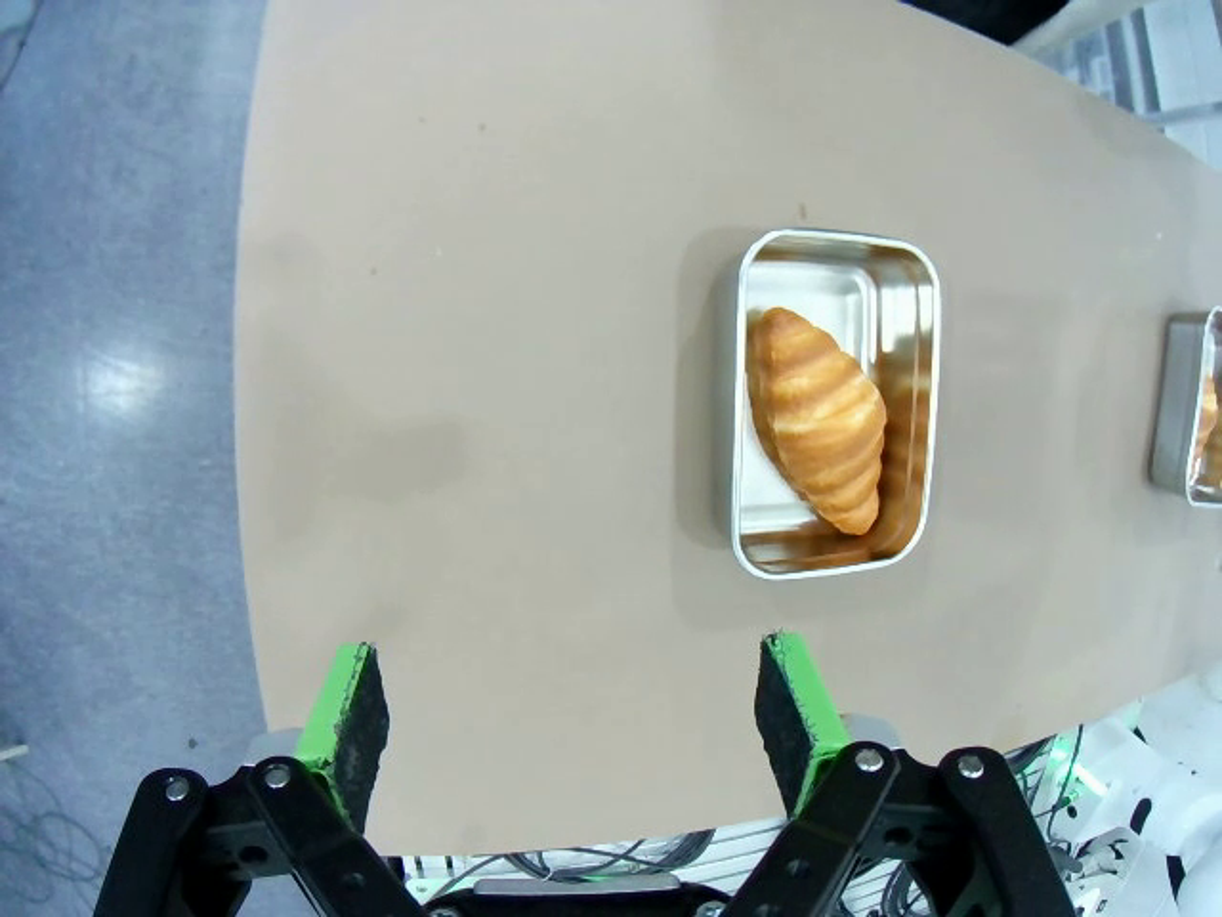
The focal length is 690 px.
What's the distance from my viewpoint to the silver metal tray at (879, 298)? 40.4 cm
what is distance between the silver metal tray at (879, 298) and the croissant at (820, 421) 10.5 cm
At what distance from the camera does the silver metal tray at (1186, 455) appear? 45.2 cm
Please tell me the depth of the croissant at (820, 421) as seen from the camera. 36.6 cm
